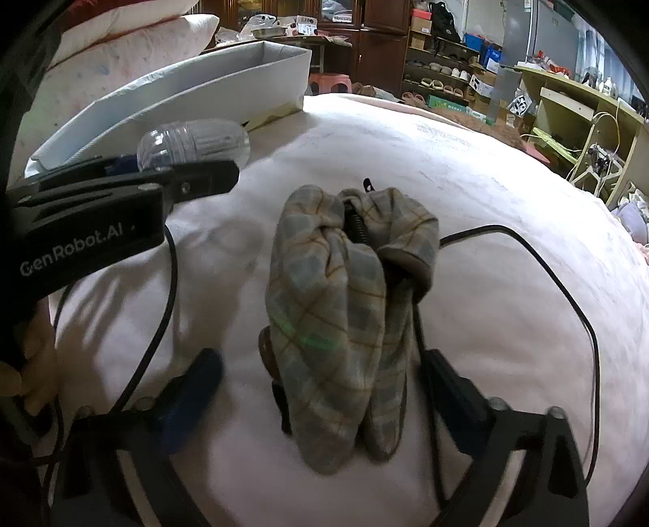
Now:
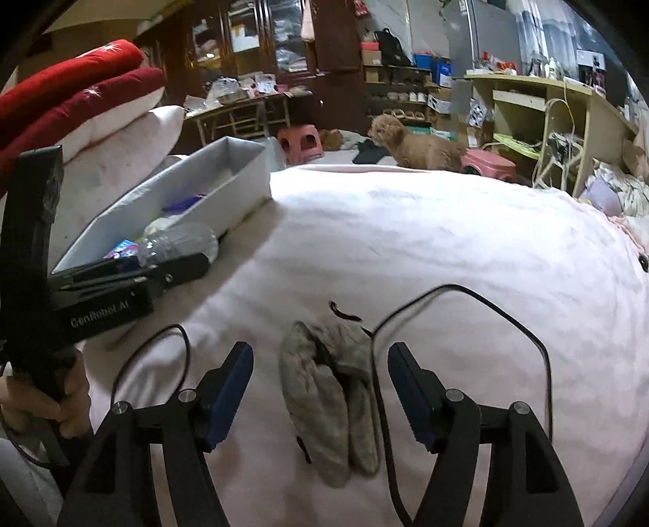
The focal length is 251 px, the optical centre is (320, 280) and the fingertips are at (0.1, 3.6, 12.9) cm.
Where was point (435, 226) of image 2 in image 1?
[488, 175]
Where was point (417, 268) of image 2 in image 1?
[474, 207]
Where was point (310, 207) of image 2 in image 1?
[348, 122]
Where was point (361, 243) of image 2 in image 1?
[409, 164]
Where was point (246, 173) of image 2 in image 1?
[282, 66]
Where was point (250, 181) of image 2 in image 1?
[283, 76]
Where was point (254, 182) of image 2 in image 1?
[288, 78]
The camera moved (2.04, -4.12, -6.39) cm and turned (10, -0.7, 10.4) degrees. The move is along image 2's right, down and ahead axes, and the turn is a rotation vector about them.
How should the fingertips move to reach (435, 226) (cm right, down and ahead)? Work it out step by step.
Same point in image 1: (488, 175)
Lens distortion: too large to triangulate
Estimated depth ≈ 30.0 cm
Right of the camera ≈ 15.2 cm
Down from the camera ≈ -7.2 cm
From the fingertips = (right, down, depth) − fingertips = (15.2, -7.2, 30.0) − (0.1, 3.6, 12.9) = (15.1, -10.8, 17.1) cm
If I closed now, would that point be between the fingertips? no
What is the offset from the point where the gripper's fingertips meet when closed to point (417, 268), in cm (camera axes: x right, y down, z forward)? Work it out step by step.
Same point in image 1: (474, 207)
Lens distortion: too large to triangulate
Estimated depth ≈ 24.8 cm
Right of the camera ≈ 10.2 cm
Down from the camera ≈ -1.2 cm
From the fingertips = (right, down, depth) − fingertips = (10.2, -1.2, 24.8) − (0.1, 3.6, 12.9) = (10.1, -4.8, 11.9) cm
If I closed now, would that point be between the fingertips? no
